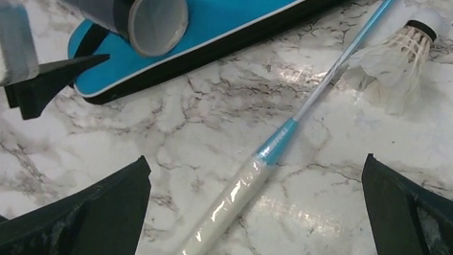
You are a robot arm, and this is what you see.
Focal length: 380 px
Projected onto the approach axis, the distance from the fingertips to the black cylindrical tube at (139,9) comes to 20 centimeters.
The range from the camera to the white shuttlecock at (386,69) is 27 centimeters.
